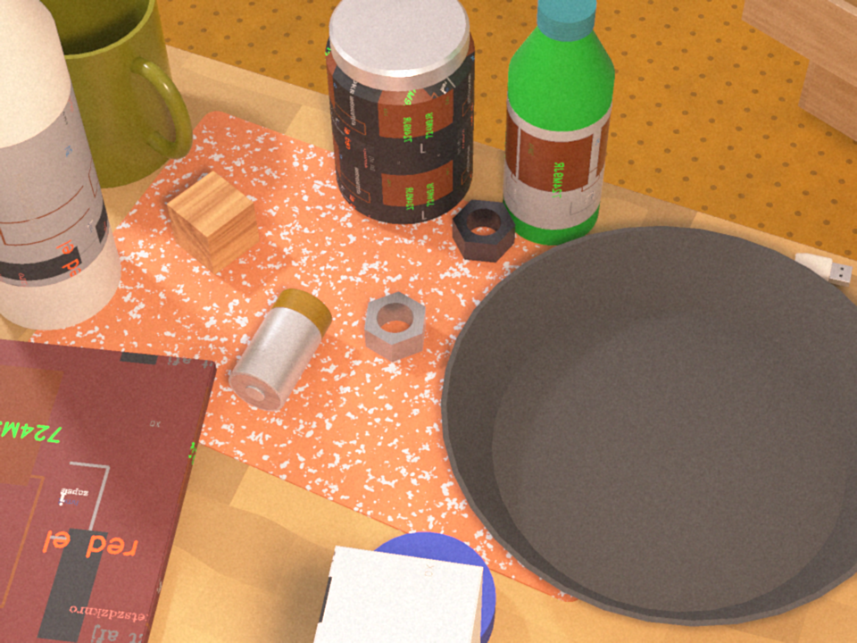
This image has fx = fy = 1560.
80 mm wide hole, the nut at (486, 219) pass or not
yes
